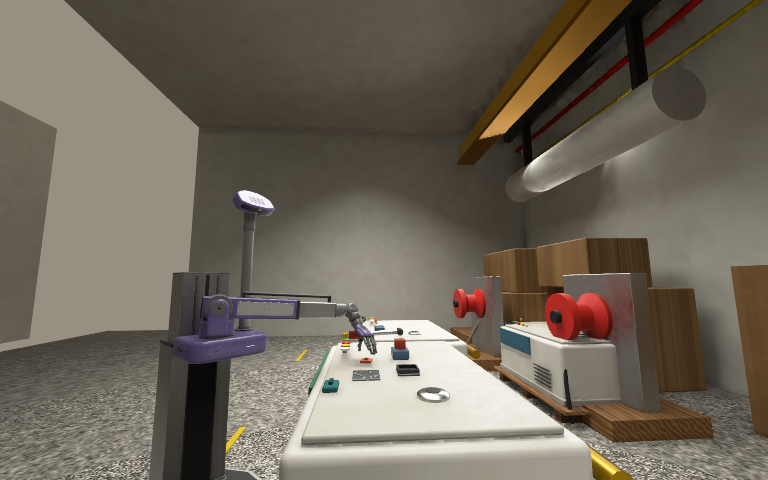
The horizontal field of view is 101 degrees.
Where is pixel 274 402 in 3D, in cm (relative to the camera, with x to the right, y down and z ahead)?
(-109.1, 161.9, 319.1)

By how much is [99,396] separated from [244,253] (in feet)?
10.740

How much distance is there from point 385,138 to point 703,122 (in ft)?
18.429

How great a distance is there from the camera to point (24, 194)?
22.417 feet

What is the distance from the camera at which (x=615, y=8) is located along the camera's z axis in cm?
319.6

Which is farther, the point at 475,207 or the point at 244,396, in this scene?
the point at 475,207

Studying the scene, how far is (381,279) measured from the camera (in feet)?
24.203

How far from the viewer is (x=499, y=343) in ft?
14.411

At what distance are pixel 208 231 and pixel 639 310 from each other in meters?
7.667

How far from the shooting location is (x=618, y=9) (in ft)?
10.524

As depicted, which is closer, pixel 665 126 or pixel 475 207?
pixel 665 126

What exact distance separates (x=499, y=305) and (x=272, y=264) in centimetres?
500.2

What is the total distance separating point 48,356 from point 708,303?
370.63 inches

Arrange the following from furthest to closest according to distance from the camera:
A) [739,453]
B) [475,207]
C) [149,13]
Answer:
[475,207] > [149,13] > [739,453]

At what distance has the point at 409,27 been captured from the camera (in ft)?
15.068

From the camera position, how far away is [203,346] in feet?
4.311

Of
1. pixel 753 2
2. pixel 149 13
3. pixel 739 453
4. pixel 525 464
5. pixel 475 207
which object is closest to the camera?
pixel 525 464

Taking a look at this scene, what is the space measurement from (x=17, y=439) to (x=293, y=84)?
5706 mm

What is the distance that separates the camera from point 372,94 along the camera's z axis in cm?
623.5

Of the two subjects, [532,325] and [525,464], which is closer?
[525,464]

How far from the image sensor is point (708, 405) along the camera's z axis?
3057mm

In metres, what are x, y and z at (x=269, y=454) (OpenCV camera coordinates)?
(-0.798, 1.494, 2.231)

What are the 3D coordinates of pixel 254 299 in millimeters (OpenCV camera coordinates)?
(-605, 278, 1495)
